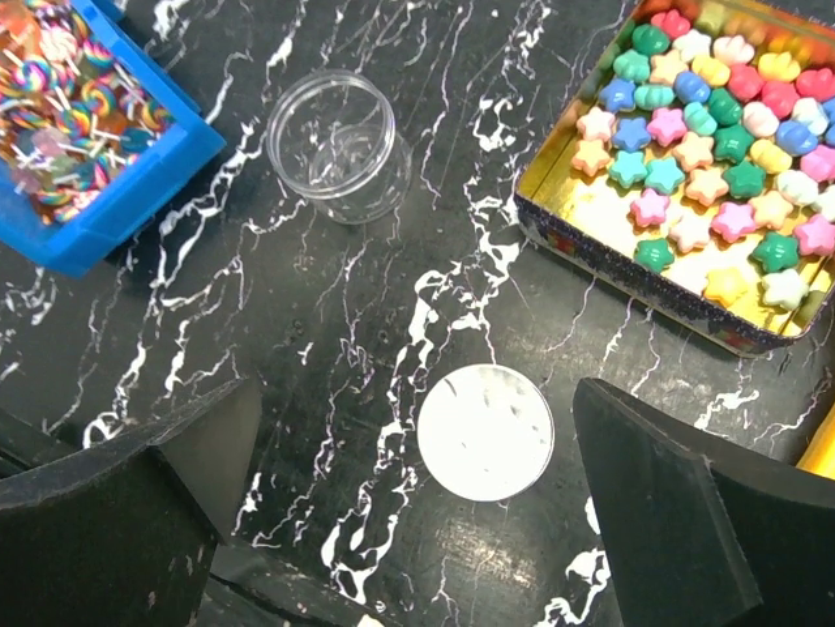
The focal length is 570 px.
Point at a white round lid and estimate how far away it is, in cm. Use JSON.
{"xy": [485, 431], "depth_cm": 34.5}
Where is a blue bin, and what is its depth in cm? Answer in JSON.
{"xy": [131, 196], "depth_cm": 39.7}
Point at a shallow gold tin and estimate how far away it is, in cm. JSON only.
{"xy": [664, 290], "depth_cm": 30.9}
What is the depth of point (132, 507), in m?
0.086
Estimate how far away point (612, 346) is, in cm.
34.9
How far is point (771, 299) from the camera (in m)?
0.318
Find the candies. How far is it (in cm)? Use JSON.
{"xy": [729, 144], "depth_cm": 33.9}
